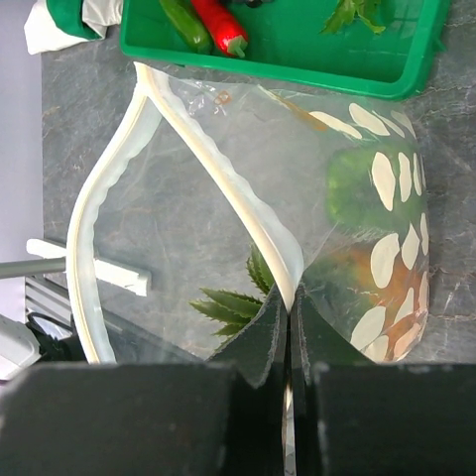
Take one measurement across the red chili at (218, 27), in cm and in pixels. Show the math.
Physical size ≈ 3.2 cm
Edge pixels: (209, 33), (234, 18)
Size in pixels = √((234 − 209)² + (33 − 18)²) = 29 px
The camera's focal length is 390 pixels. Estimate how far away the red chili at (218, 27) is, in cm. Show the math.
Depth = focal length × physical size / size in pixels = 390 × 3.2 / 29 = 43.0 cm
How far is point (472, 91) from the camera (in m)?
0.30
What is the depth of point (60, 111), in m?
0.67
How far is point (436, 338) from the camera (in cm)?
33.6
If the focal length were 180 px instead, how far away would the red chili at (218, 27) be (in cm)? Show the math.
Depth = focal length × physical size / size in pixels = 180 × 3.2 / 29 = 19.9 cm
